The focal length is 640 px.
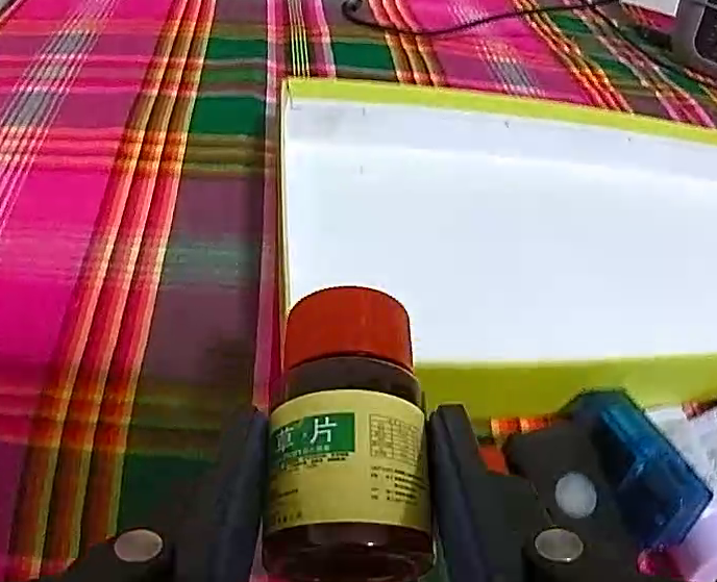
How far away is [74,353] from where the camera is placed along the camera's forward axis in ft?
0.654

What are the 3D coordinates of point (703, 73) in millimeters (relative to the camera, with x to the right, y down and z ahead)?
(300, -184, 473)

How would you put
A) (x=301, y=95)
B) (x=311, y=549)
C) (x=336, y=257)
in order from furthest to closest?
1. (x=301, y=95)
2. (x=336, y=257)
3. (x=311, y=549)

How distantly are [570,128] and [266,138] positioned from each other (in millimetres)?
153

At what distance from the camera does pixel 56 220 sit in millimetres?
240

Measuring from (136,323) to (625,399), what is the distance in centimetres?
16.5

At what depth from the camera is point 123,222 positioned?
0.245m

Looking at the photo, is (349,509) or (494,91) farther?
(494,91)

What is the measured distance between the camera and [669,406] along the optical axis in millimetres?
211

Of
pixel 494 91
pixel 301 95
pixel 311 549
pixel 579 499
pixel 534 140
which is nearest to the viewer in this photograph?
pixel 311 549

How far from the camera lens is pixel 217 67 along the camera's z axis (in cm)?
34.1

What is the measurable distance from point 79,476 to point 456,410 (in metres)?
0.118

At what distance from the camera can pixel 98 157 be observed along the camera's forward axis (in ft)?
0.885

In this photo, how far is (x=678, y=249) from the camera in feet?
0.925

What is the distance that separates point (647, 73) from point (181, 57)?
34.4 cm

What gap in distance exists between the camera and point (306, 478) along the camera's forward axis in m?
0.105

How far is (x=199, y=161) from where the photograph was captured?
27.8 centimetres

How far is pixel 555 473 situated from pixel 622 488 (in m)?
0.022

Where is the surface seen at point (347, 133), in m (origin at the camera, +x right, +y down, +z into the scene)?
(-0.005, -0.072, 0.289)

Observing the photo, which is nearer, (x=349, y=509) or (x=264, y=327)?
(x=349, y=509)

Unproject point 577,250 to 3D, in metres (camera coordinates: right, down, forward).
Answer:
(0.096, -0.017, 0.268)

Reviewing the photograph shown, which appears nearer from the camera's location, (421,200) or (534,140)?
(421,200)
